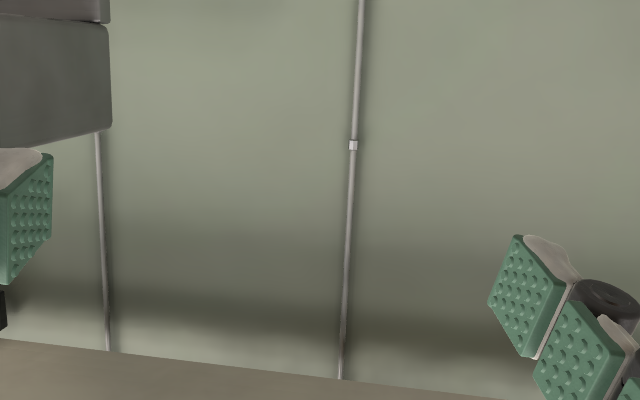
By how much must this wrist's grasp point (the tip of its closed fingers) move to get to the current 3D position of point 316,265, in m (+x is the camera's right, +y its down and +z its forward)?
(0.003, 0.081, 0.645)

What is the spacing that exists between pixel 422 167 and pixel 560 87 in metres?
0.19

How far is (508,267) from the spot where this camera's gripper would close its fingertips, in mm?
59

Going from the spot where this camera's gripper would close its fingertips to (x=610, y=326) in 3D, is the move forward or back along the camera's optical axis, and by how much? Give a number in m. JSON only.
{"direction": "back", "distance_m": 0.031}

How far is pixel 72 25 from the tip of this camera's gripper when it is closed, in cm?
36.7

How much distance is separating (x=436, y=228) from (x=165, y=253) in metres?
0.38

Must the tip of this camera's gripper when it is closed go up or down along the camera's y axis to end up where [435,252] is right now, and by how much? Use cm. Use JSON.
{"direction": "down", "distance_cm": 6.1}

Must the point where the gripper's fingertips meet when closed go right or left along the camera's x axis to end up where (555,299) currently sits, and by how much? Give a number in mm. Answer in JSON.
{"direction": "right", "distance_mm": 63}

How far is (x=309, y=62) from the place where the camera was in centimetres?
73.0

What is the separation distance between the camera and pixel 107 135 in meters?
0.80

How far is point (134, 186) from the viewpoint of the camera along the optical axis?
0.81 m

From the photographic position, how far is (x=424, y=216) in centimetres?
75.5

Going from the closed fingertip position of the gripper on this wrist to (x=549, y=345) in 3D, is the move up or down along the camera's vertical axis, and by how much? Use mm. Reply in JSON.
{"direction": "down", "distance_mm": 24}

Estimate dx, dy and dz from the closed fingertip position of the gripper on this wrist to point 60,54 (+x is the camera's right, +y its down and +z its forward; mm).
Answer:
(-181, -115, 272)

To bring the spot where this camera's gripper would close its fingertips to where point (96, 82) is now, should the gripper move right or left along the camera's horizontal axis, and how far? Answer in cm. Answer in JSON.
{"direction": "left", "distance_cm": 17.5}

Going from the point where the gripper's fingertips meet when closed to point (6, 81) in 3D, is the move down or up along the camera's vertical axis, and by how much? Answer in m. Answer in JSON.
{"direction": "up", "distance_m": 0.084}

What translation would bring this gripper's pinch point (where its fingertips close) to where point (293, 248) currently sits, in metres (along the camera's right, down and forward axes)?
(-0.028, 0.058, 0.644)

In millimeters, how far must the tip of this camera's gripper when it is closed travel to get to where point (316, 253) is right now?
644

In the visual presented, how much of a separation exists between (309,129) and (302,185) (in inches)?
2.97

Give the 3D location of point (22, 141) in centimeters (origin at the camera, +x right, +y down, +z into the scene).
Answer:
(-20.0, -3.9, 38.7)
